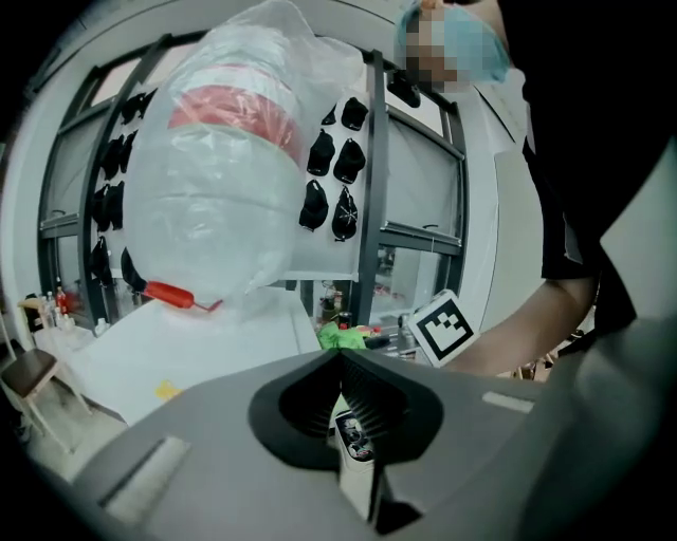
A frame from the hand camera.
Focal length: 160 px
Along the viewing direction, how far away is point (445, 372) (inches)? 2.4 in
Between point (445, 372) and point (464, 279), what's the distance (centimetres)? 137.8 cm
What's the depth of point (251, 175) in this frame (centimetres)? 12.8 cm
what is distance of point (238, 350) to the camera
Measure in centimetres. 14.1 cm
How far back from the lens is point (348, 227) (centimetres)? 77.9 cm
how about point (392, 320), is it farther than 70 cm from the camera yep
